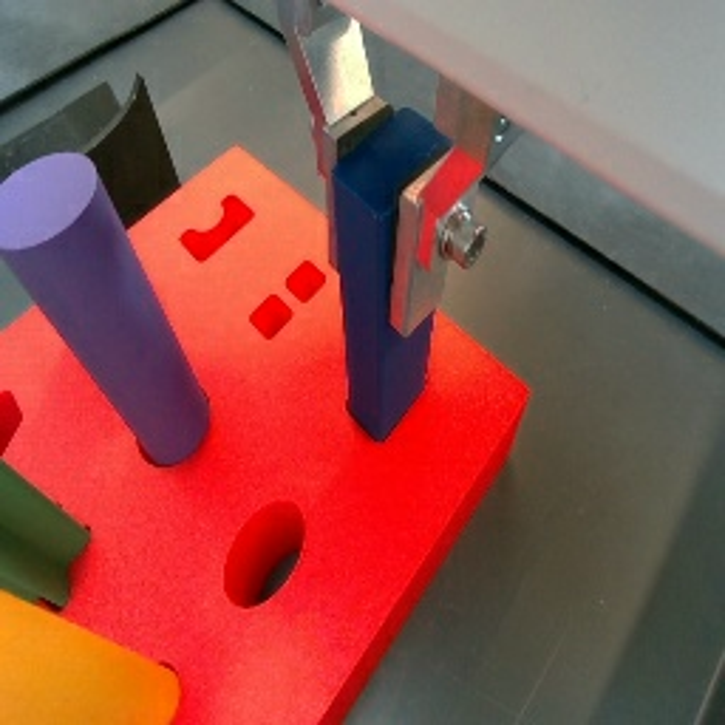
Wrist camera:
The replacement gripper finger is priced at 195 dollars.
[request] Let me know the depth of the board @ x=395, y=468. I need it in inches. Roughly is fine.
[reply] Maybe 7 inches.
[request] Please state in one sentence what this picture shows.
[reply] A metal gripper holds a dark blue rectangular bar upright at a red block that has openings and other coloured pieces standing in it.
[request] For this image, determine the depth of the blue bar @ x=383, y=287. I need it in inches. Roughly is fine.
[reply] I'd say 5 inches.
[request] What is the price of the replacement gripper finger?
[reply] 195 dollars
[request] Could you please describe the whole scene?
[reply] A red block with several shaped openings rests on a grey surface, with purple, green and orange-yellow pieces standing in it. A metal gripper grasps a dark blue bar near the right side of the block. A dark curved object is visible behind the block at the left.
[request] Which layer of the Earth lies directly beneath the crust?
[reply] The mantle lies directly beneath the Earth's crust.
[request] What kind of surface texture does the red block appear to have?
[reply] A fine, matte, grainy texture
